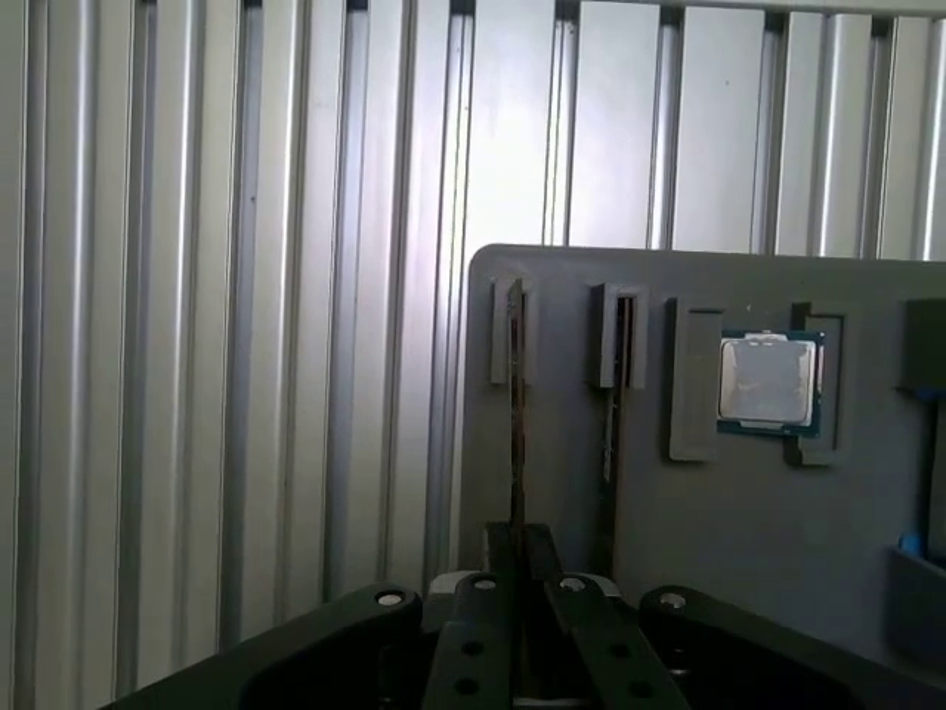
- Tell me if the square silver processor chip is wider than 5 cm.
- Nope
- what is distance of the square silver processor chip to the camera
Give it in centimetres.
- Approx. 20.3 cm
